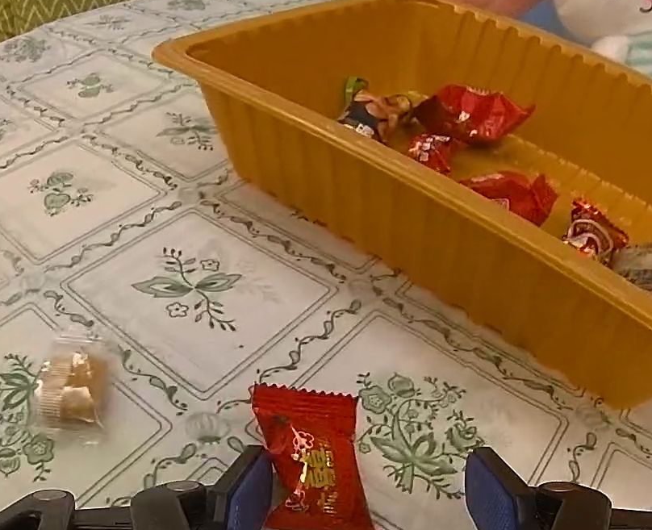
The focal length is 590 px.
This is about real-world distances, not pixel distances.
The spot at (579, 444) and the spot at (85, 50) sit about 418 millimeters from each other.
The spot at (232, 64) and the spot at (597, 148) sit about 206 millimeters from each other.
The spot at (159, 146) and the spot at (612, 67) sit about 254 millimeters from each other.
From the camera's viewpoint, the closer of the spot at (419, 350) and the spot at (232, 64) is the spot at (419, 350).
Of the spot at (579, 444) and the spot at (597, 148), the one farther from the camera is the spot at (597, 148).
